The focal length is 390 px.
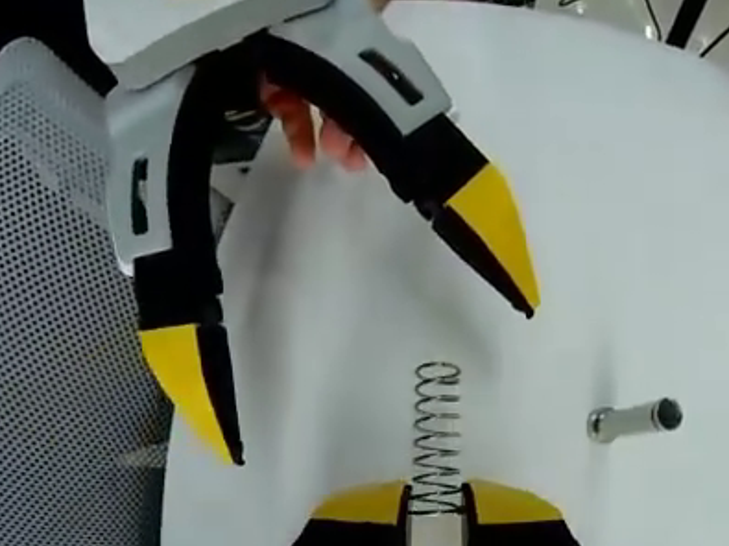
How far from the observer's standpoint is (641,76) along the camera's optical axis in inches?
9.33

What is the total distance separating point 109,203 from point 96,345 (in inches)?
4.14

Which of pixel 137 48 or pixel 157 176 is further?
pixel 157 176

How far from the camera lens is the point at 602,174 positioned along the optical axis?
198mm

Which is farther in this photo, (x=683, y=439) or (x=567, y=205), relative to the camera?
(x=567, y=205)

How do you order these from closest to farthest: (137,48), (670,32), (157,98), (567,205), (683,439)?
(137,48) < (157,98) < (683,439) < (567,205) < (670,32)

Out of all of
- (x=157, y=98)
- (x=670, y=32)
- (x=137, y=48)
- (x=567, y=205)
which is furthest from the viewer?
(x=670, y=32)

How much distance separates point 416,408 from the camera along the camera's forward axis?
158mm

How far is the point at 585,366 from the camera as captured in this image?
0.506 ft

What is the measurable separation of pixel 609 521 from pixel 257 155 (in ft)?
0.947

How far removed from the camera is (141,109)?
0.344ft

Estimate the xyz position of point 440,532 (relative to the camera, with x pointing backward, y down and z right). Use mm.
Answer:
(-135, 108, 29)

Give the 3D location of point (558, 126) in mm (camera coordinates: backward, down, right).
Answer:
(-219, -99, 121)

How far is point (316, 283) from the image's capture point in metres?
0.198

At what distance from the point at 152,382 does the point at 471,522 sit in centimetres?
19.2

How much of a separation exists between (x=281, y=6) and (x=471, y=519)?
6.01 inches

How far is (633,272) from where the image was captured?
0.169 m

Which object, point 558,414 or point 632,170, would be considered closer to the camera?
point 558,414

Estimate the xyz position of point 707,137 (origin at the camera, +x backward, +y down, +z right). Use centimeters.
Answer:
(-20.2, -11.7, 25.6)

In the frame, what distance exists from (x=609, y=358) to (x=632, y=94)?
0.708 feet

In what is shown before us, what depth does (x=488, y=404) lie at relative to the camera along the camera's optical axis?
15.6cm

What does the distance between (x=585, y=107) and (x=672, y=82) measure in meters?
0.123

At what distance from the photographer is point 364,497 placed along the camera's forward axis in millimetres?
92
